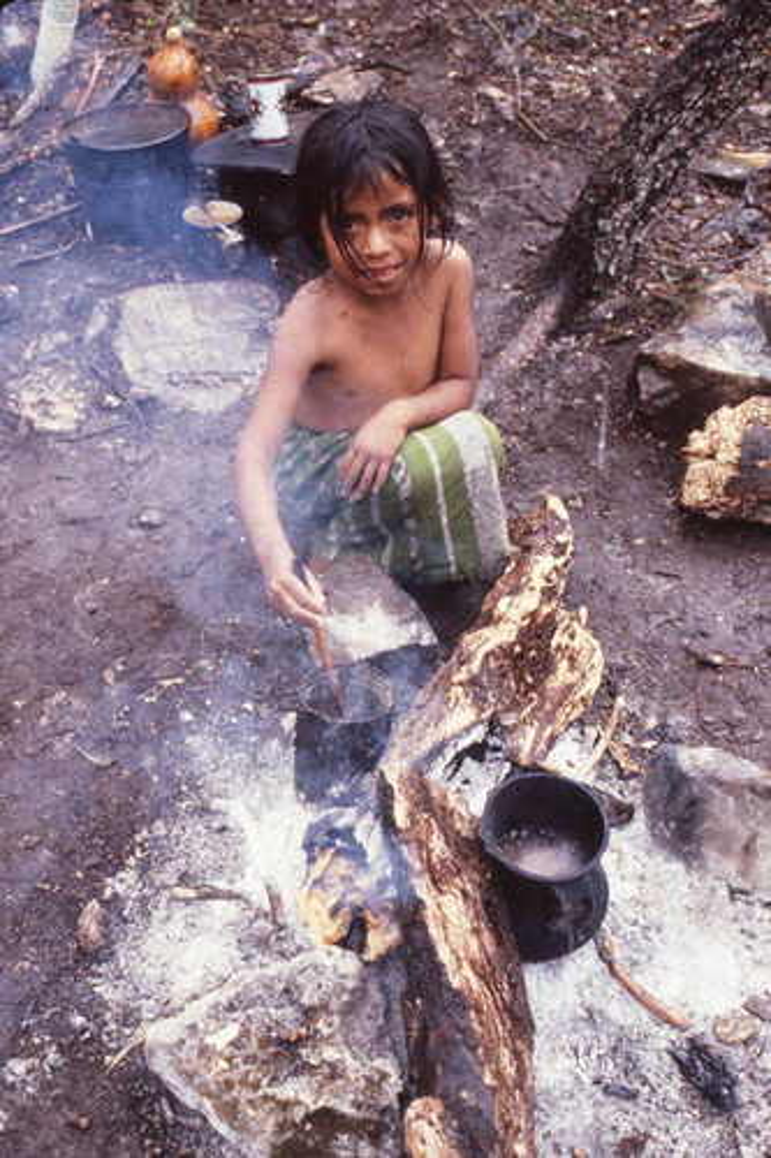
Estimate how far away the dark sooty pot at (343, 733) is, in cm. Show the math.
Endpoints: (341, 663), (341, 794)
True size ≈ 35.8 cm
Size in the image = 794 - 663 = 131 px
Focal length ≈ 920 px
Depth = focal length * true size / size in the image = 920 * 35.8 / 131 = 251.4 cm
